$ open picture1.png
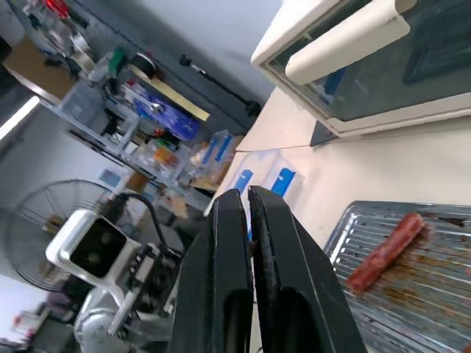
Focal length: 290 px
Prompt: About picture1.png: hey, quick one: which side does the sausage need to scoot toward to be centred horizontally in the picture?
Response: left

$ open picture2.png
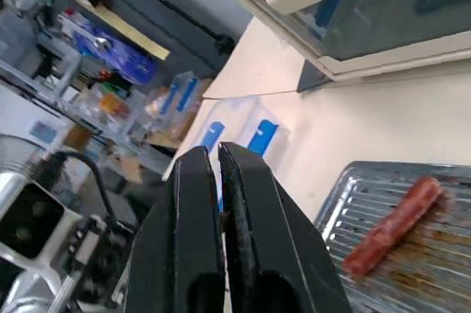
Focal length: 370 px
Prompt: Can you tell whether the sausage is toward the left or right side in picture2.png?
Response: right

